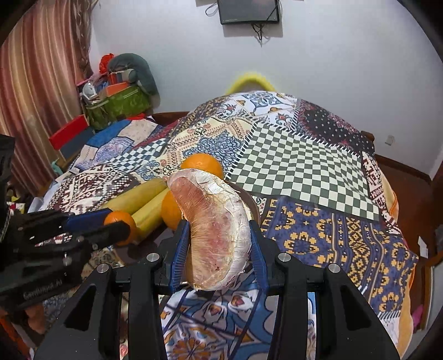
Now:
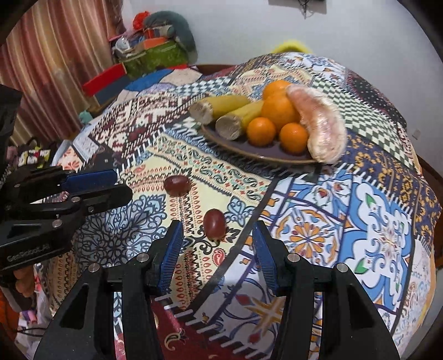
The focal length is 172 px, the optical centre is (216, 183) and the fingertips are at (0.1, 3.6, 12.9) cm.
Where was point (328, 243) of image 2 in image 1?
[214, 357]
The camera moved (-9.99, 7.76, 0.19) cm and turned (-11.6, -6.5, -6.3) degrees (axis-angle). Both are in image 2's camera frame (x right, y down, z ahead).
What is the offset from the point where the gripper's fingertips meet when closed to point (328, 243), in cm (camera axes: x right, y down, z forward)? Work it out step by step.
Same point in image 1: (214, 357)
Lens distortion: too large to triangulate
Estimated depth ≈ 11.6 cm
Right of the camera ≈ 9.5 cm
Down from the camera ≈ 5.0 cm
Offset = (right, down, depth) - fingertips = (9.5, 5.0, 11.6) - (0.1, 3.6, 12.9) = (9.4, 1.4, -1.3) cm
Would closing now pinch that exact spot? no
